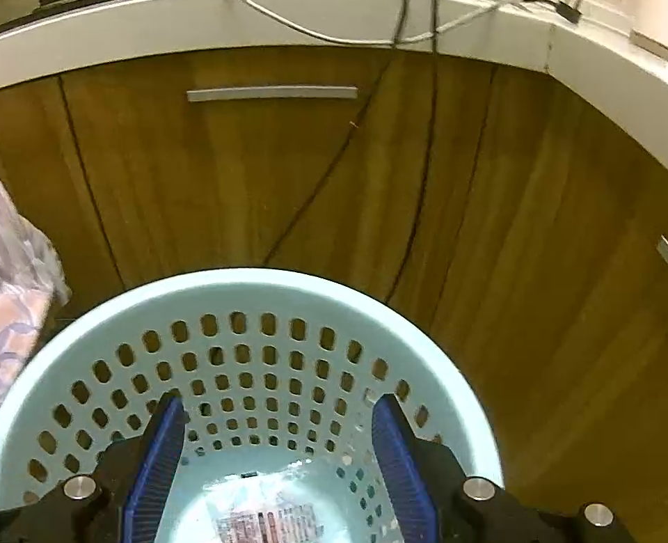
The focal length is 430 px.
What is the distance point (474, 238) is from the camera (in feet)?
1.530

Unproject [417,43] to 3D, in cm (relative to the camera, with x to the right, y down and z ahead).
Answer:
(6.9, -17.7, 29.7)

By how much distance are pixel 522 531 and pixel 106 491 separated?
3.16 inches

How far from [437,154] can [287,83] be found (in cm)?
15.6

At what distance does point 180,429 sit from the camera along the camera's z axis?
0.107m

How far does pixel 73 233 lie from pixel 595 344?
53.6cm

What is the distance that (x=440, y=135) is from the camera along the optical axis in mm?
383

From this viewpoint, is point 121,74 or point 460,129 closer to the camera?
point 121,74

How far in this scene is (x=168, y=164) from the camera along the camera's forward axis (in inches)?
15.15

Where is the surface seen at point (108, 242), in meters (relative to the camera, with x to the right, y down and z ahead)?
(-0.256, -0.037, 0.443)

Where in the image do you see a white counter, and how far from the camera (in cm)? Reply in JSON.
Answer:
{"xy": [422, 24], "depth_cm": 28.6}

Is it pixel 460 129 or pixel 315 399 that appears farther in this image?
pixel 460 129

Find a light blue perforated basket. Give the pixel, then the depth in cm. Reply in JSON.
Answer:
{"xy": [18, 447], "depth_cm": 17.4}

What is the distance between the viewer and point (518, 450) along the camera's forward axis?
0.417 m

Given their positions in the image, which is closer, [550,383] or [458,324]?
[550,383]

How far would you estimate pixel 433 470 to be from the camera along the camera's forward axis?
0.085 meters

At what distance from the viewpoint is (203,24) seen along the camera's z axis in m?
0.284

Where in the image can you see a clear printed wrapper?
[275, 529]

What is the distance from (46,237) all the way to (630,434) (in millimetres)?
566

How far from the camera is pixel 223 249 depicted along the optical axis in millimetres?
461
